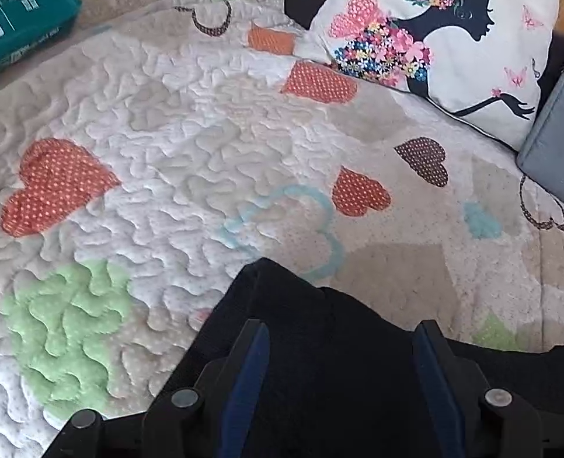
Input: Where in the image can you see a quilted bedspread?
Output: column 180, row 121
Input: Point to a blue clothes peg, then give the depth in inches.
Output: This photo doesn't show any blue clothes peg.
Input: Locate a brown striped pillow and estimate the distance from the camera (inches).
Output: No brown striped pillow in view, so I can't say.
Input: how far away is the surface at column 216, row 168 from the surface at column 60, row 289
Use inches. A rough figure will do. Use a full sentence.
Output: The direct distance between the surface at column 60, row 289 and the surface at column 216, row 168 works out to 6in.
